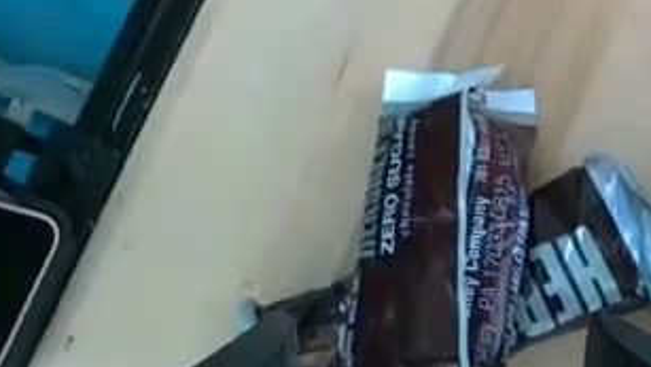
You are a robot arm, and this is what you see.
Say whether the spot at (355, 208) sits closer to the lens than the dark brown bar at (429, 276) does. Reply YES or NO.
NO.
Find the distance between the spot at (501, 170) and the camera.
~11.9 centimeters.
Report the depth value at the spot at (526, 253).
~11.7 centimeters.
Distance, the dark brown bar at (429, 276) to the spot at (495, 54)?
~5.5 centimeters.
